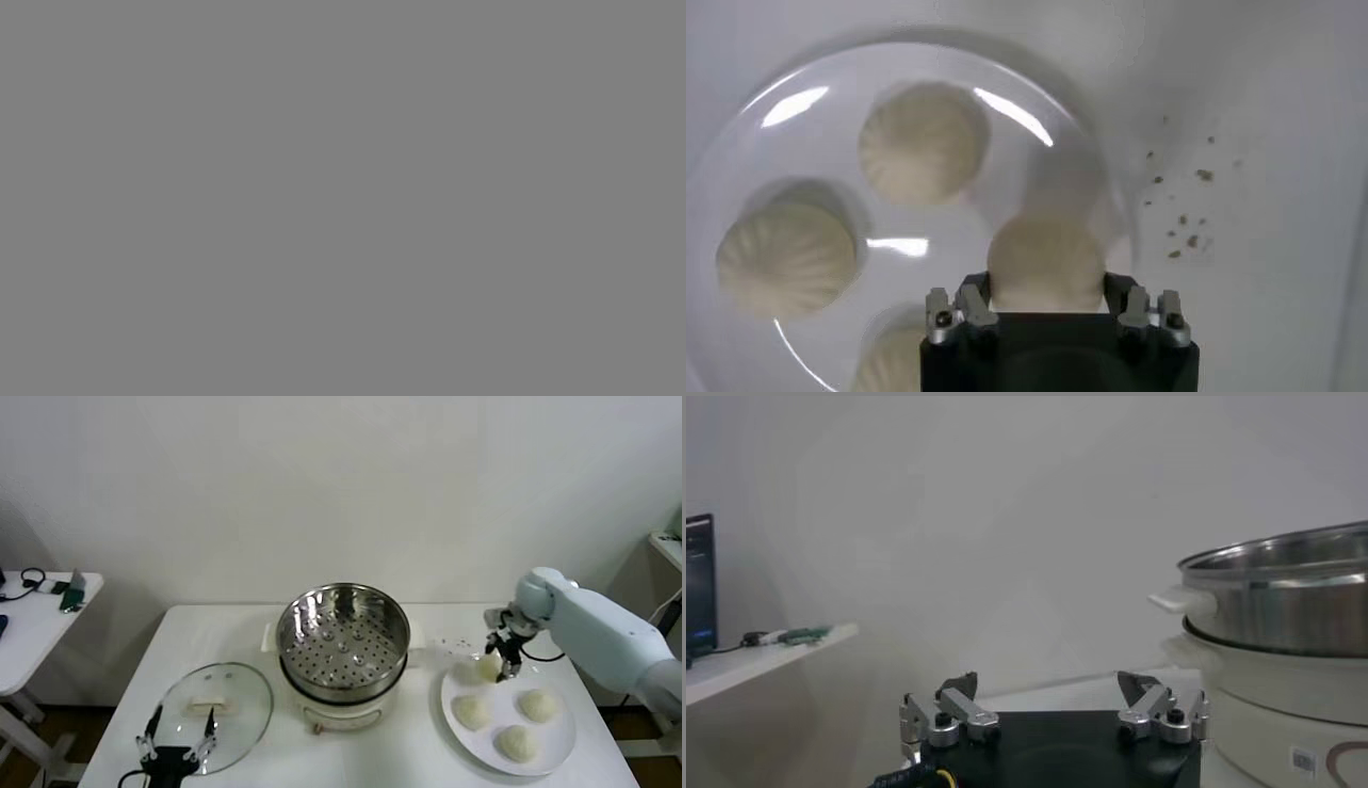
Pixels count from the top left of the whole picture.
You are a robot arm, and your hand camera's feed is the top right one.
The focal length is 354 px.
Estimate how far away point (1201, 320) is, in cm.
30.7
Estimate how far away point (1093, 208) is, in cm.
27.0
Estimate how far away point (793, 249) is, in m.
0.230
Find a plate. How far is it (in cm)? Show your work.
Location: (783, 102)
Edge pixels: (813, 63), (919, 315)
Size in the image = √((919 − 813)² + (315 − 63)²) = 273 px
Real size ≈ 19.1 cm
Depth = focal length × real size ÷ size in the image = 354 × 19.1 ÷ 273 = 24.8 cm
